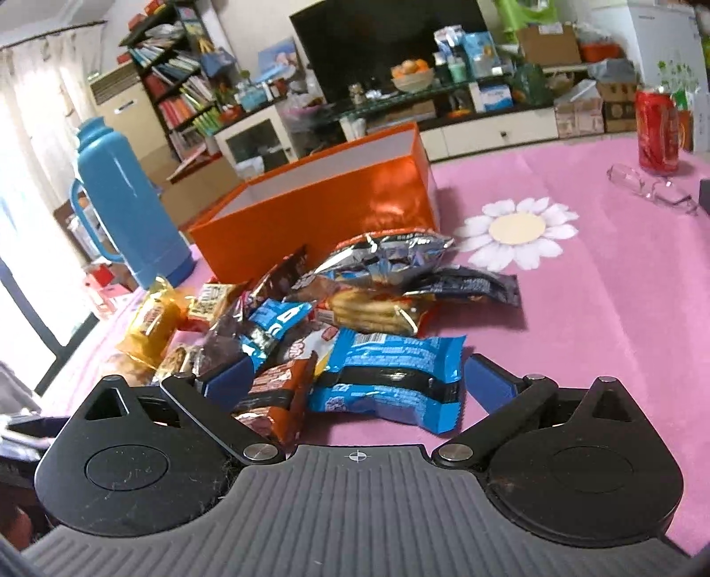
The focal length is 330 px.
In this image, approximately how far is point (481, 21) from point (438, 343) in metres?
1.788

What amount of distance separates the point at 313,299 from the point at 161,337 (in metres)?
0.189

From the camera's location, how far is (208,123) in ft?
6.259

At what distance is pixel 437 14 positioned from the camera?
127.0 centimetres

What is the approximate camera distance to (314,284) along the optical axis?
30.1 cm

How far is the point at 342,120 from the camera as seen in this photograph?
1536 mm

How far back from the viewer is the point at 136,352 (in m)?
0.304

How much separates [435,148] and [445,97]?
28.4 centimetres

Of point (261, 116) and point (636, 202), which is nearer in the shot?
point (636, 202)

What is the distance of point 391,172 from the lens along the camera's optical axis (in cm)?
28.7

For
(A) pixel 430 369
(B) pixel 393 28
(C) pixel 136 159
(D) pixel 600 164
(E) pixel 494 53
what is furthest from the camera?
(B) pixel 393 28

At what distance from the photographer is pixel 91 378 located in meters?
0.385

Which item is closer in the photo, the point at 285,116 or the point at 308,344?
the point at 308,344

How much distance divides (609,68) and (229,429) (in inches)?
70.12

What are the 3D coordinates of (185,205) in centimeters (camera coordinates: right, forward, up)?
(-86.9, 144.3, 36.3)

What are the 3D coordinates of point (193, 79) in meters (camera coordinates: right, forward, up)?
(-1.146, 1.749, 1.361)

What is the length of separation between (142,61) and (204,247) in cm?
250.3

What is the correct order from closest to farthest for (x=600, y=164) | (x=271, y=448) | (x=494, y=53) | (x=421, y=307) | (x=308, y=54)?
(x=271, y=448) → (x=421, y=307) → (x=600, y=164) → (x=494, y=53) → (x=308, y=54)

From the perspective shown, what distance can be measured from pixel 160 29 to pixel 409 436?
270.2 centimetres

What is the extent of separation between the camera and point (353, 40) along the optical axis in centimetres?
146.9

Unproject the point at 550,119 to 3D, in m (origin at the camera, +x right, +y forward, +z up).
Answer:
(0.866, 1.218, 0.737)

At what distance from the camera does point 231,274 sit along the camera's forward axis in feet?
1.282

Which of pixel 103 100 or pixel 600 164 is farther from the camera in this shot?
pixel 103 100
